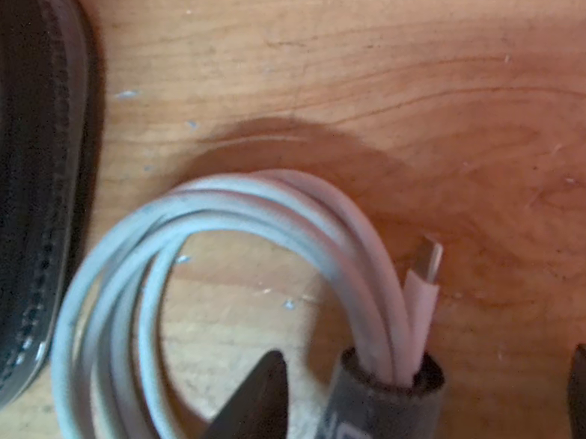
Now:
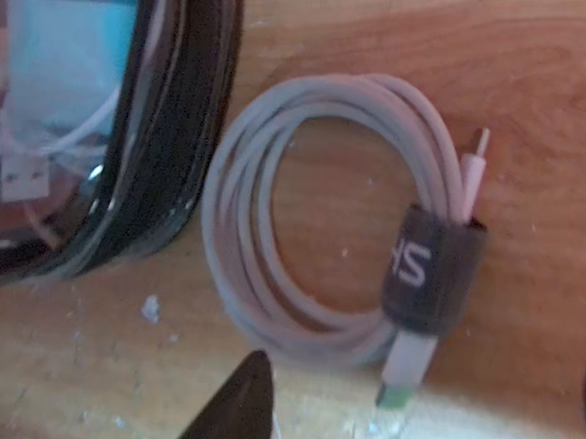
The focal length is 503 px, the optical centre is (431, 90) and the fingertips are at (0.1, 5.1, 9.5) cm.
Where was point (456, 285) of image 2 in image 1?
out of view
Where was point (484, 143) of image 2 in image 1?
[434, 264]
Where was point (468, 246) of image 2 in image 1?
[419, 417]
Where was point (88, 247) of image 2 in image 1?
out of view
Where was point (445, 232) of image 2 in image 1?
[390, 408]
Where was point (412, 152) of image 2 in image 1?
[341, 282]
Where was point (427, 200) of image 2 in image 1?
[365, 350]
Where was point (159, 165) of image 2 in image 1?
out of view
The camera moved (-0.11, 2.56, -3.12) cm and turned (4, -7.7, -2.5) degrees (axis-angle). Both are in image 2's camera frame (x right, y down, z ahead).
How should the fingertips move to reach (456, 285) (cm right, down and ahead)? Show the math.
Same point in image 1: out of view, so can't triangulate
Depth by eye: about 11.3 cm
Right of the camera: about 0.6 cm
Down from the camera: about 4.1 cm
Offset = (right, down, depth) - fingertips = (0.6, 4.1, 11.3) - (0.1, 5.1, 9.5) = (0.5, -1.0, 1.8) cm
Between the fingers? no
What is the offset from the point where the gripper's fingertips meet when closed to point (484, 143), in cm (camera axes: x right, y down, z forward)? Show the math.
Same point in image 1: (434, 264)
Lens distortion: small
With the camera's turn undone = (434, 264) rotated by (-4, 7.7, 2.5) degrees = (494, 308)
Disparity in y = 308 - 143 = 165 px
Pixels from centre = 308 - 90 = 218 px
Depth = (focal length * move down - pixels from centre * move ahead) / disparity = (503 * 2.56 - 218 * (-3.12)) / 165 = (1287.68 - (-680.16)) / 165 = 1967.84 / 165 = 11.9 cm
Right of the camera = (x - centre x) * depth / focal length = (484 - 431) * 11.9 / 503 = 1.3 cm
Down from the camera = (y - centre y) * depth / focal length = (143 - 90) * 11.9 / 503 = 1.3 cm
Offset = (right, down, depth) - fingertips = (1.3, 1.3, 11.9) - (0.1, 5.1, 9.5) = (1.2, -3.8, 2.4) cm
Between the fingers? no
